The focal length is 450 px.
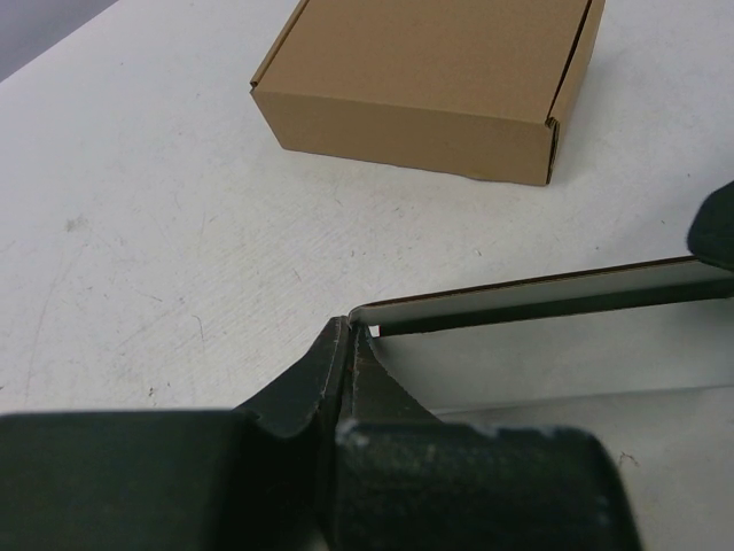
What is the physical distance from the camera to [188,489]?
0.099ft

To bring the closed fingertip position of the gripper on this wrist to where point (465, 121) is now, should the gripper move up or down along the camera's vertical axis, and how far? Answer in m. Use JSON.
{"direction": "up", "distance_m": 0.096}

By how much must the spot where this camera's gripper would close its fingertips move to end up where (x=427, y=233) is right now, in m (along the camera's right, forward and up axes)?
(0.041, 0.108, 0.044)

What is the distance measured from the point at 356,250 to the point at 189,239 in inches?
4.77

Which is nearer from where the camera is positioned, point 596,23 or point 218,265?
point 596,23

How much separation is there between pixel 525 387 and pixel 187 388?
196mm

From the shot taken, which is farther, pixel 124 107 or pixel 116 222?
pixel 124 107

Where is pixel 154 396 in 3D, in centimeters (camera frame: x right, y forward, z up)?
(-12.4, 26.4, -6.8)

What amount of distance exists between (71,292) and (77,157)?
13.2cm

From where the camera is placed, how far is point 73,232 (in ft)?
1.12

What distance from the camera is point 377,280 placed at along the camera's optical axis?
0.25 meters

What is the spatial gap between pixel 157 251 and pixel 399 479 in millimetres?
316

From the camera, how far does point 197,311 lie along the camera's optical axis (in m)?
0.28

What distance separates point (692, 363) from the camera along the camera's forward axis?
12.7 cm

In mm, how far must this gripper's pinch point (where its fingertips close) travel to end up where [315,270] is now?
123

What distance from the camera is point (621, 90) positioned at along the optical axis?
0.26 metres

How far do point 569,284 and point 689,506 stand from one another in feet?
0.41

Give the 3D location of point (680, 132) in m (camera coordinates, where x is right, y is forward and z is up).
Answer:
(0.169, 0.238, 0.079)

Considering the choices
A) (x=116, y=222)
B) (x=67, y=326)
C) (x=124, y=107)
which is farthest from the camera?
(x=124, y=107)

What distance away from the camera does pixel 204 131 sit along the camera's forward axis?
346 mm

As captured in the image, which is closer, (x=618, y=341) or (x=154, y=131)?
(x=618, y=341)

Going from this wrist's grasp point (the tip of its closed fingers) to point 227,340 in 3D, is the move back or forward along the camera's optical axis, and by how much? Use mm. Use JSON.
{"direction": "forward", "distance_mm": 116}

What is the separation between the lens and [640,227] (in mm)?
224

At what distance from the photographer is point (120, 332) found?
290 millimetres

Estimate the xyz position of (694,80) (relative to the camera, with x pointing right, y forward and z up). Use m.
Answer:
(0.183, 0.248, 0.111)

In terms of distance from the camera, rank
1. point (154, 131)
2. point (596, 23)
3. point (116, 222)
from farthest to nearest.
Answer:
point (154, 131), point (116, 222), point (596, 23)

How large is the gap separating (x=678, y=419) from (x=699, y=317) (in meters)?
0.09
